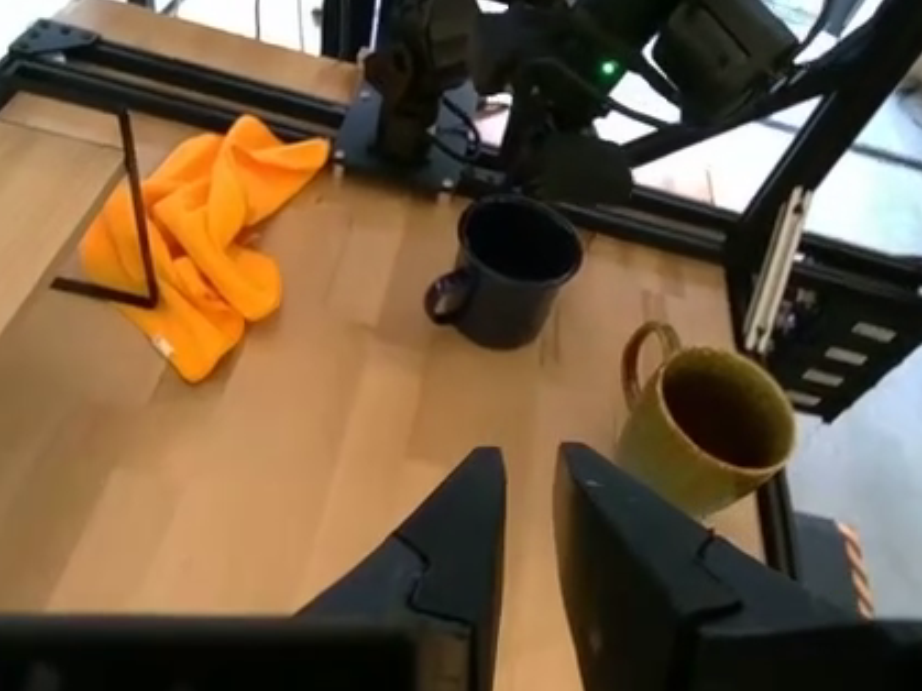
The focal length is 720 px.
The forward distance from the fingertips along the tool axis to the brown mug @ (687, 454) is 305 mm.
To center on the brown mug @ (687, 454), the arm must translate right.
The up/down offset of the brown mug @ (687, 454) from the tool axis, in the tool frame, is 154 mm down.
